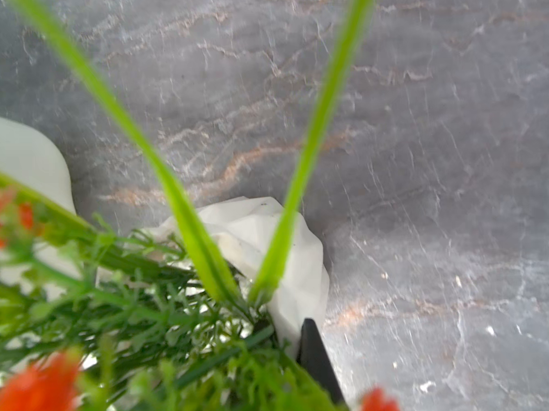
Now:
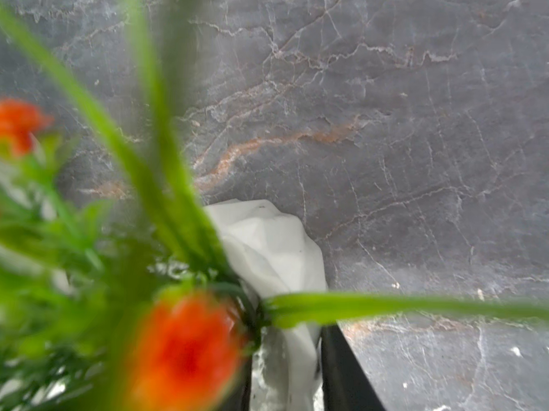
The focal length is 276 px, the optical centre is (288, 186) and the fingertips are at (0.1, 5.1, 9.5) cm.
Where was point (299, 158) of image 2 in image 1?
[298, 164]
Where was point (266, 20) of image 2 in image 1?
[267, 44]
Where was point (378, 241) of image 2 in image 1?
[369, 236]
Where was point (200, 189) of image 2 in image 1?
[209, 194]
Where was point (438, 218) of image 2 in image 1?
[420, 215]
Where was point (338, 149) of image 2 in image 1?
[332, 156]
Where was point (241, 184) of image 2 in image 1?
[246, 189]
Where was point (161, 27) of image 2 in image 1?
[173, 50]
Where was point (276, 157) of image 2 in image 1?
[277, 164]
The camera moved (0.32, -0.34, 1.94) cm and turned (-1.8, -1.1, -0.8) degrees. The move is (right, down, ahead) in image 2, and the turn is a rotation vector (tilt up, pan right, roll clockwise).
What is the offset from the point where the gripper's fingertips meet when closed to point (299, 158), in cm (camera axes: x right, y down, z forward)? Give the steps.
In image 1: (298, 164)
Lens distortion: small
With the camera's turn undone = (298, 164) rotated by (1.8, 1.1, 0.8) degrees = (304, 155)
Parallax in x = 304 - 299 = 5 px, too small to triangulate
Depth ≈ 15.4 cm
Right of the camera = (x - centre x) × depth / focal length = (299 - 288) × 15.4 / 276 = 0.6 cm
Down from the camera = (y - centre y) × depth / focal length = (158 - 186) × 15.4 / 276 = -1.6 cm
Offset = (right, down, depth) - fingertips = (0.6, -1.6, 15.4) - (0.1, 5.1, 9.5) = (0.5, -6.7, 5.9) cm
Between the fingers? no
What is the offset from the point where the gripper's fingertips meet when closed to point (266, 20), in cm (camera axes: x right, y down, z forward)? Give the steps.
In image 1: (267, 44)
Lens distortion: small
With the camera's turn undone = (267, 44) rotated by (1.8, 1.1, 0.8) degrees = (274, 33)
Parallax in y = 33 - 20 = 13 px
Pixels from centre = 33 - 186 = -153 px
Depth = (focal length × move down - pixels from centre × move ahead) / parallax = (276 × (-0.34) - (-153) × 1.94) / 13 = (-93.84 - (-296.82)) / 13 = 202.98 / 13 = 15.6 cm
Right of the camera ≈ -1.2 cm
Down from the camera ≈ -8.7 cm
Offset = (right, down, depth) - fingertips = (-1.2, -8.7, 15.6) - (0.1, 5.1, 9.5) = (-1.3, -13.8, 6.1) cm
Between the fingers? no
